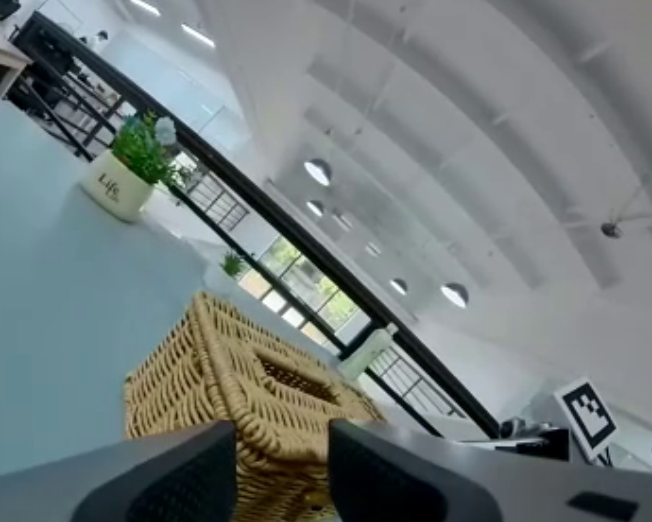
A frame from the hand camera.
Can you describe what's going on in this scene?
A gripper is positioned at a woven basket on a pale surface, and the view is strongly tilted. Potted plants and a bottle stand nearby along a black railing. Behind them is a bright, white room with a curved, ribbed ceiling, hanging lamps and large windows.
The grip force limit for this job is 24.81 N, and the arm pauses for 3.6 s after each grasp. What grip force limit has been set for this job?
The grip force limit is 24.81 N.
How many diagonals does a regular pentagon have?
A regular pentagon has five diagonals.
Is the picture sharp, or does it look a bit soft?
It looks a bit soft, with fine details smeared, especially in the background.
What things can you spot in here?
I can spot a woven basket, potted plants, a bottle, a black railing, hanging lamps, windows, a black-and-white patterned marker and dark gripper fingers.
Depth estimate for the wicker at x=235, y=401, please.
0.4 feet.
